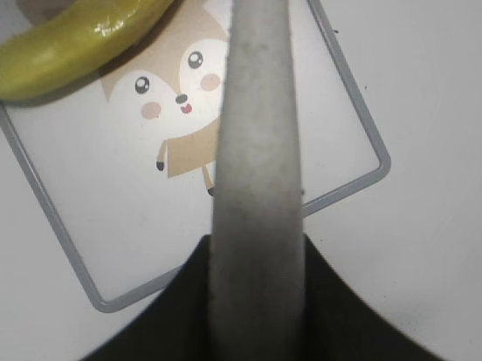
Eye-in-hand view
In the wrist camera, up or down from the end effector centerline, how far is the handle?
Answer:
Up 5.1 cm.
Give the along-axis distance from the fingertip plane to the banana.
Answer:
16.3 cm.
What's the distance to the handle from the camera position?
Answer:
7.8 cm.
